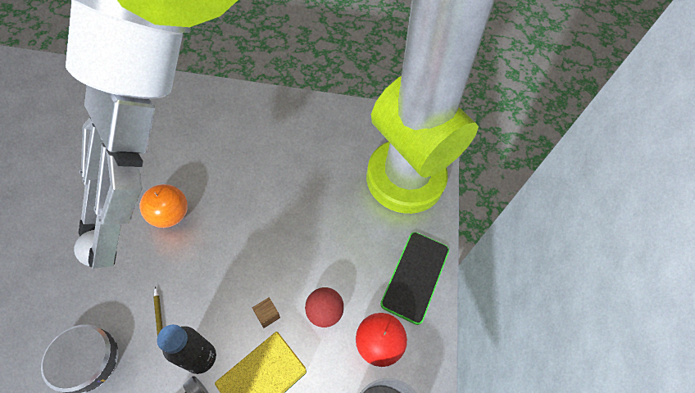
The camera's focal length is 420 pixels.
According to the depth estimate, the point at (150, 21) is 28cm from the camera.
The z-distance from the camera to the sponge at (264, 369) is 55cm.
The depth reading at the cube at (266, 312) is 60cm.
